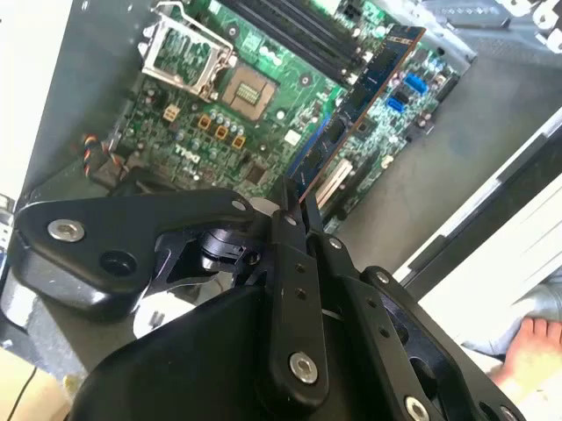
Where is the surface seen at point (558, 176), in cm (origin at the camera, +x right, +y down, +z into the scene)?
(15.4, -1.8, 19.0)

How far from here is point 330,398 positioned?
66 millimetres

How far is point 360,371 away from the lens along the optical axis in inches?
2.87

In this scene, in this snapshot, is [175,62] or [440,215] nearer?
[440,215]

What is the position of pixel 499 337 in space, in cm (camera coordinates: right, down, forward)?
(49.1, 28.6, 77.0)

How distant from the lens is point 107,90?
268 mm

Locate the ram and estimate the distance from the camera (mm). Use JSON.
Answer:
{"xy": [365, 97], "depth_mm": 139}

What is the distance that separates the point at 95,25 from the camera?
19.3 centimetres

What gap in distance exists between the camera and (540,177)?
0.630 ft

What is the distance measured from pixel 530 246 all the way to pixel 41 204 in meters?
0.528

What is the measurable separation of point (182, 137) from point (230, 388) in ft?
0.996

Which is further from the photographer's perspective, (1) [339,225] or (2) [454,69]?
(1) [339,225]

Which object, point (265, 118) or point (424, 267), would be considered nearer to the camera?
point (424, 267)

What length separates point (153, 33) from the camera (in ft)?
0.891

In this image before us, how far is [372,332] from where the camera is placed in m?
0.078

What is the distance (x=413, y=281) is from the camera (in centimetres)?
23.4

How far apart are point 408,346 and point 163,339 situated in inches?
2.73

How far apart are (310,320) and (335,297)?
0.023 meters

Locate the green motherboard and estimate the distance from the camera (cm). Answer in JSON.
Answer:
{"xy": [263, 114], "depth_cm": 33.0}
